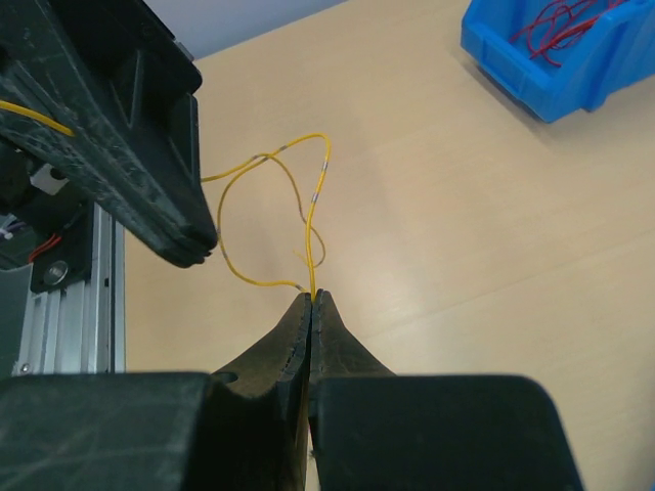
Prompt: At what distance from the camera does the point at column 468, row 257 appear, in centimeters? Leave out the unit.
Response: 36.4

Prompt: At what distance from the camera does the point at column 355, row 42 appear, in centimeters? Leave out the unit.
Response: 55.3

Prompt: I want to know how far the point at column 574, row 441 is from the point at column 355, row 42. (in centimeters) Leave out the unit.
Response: 51.7

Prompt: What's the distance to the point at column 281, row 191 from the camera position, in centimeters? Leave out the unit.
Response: 45.0

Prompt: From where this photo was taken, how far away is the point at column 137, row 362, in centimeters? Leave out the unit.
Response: 38.6

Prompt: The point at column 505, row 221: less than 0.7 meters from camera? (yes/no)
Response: Yes

